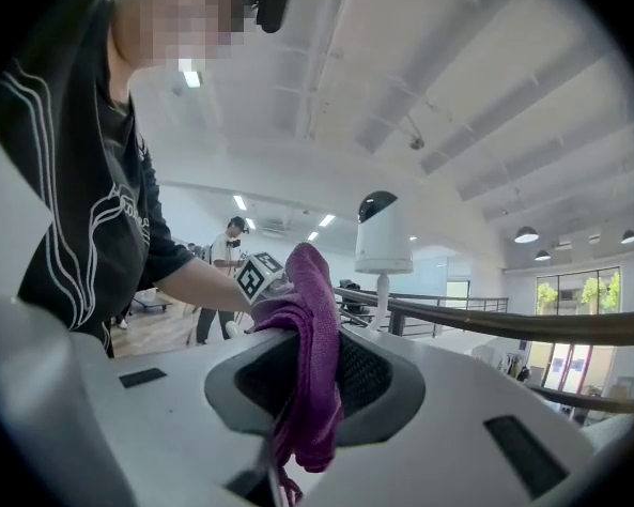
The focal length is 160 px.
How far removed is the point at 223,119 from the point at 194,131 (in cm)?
69.0

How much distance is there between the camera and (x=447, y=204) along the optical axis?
334.8 cm

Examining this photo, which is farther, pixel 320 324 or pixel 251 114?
pixel 251 114

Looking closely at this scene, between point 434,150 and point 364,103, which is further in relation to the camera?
point 434,150

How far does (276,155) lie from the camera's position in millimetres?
2504

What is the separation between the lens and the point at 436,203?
328.7 cm

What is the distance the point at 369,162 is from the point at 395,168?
1.996ft

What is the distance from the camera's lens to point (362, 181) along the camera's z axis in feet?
9.434

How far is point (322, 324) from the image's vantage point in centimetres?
10.0

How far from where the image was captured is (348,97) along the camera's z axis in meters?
1.770

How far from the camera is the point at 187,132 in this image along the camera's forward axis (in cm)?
208.3

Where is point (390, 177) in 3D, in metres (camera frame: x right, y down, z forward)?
(1.548, -1.596, 3.000)

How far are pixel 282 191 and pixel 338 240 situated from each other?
4.904 m

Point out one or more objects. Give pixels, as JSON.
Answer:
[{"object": "dark curved railing", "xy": [532, 325]}]

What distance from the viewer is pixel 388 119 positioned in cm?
200.2

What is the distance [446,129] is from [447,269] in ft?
14.734

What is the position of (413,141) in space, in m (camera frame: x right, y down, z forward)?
(1.290, -1.488, 1.691)
